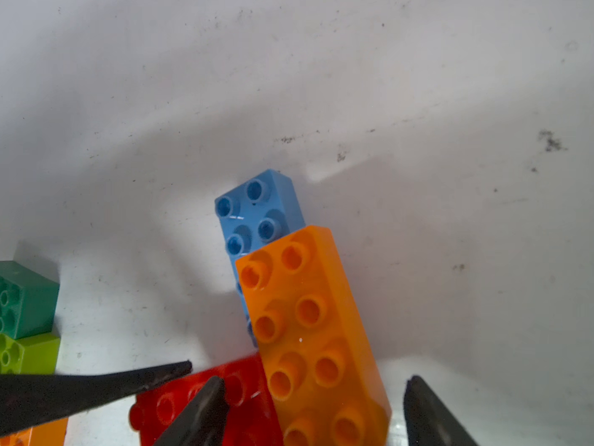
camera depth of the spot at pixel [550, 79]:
9.6 cm
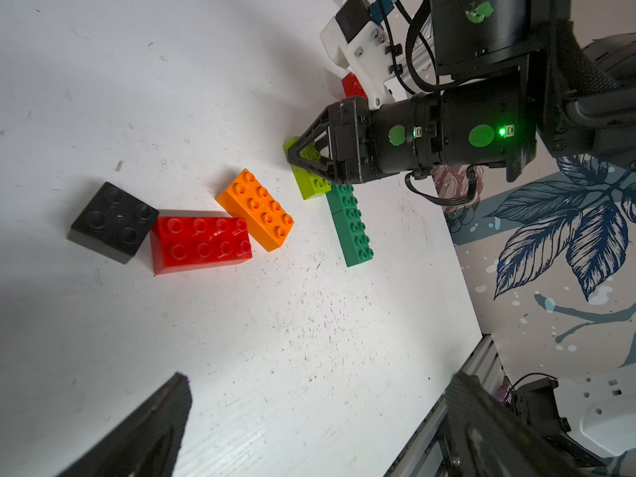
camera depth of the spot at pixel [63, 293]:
14.2 cm
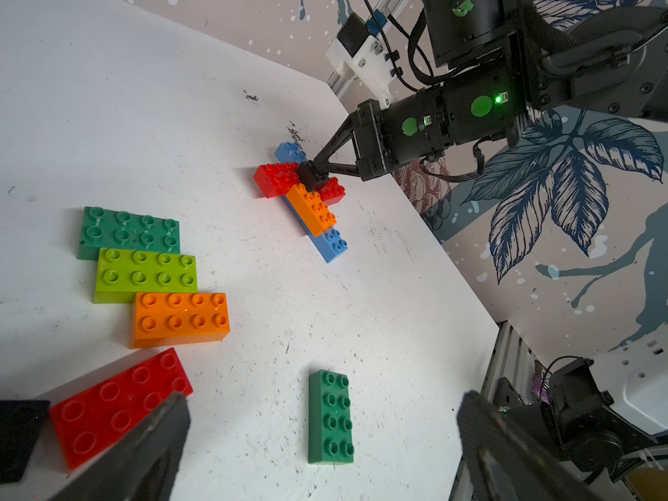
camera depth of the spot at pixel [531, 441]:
7.5 cm
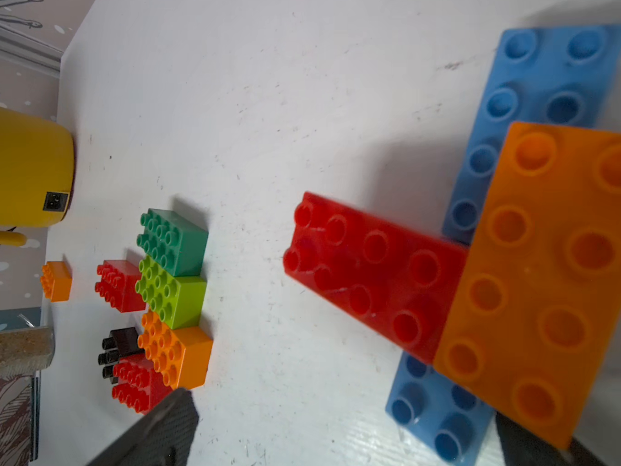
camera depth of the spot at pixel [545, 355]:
6.0 cm
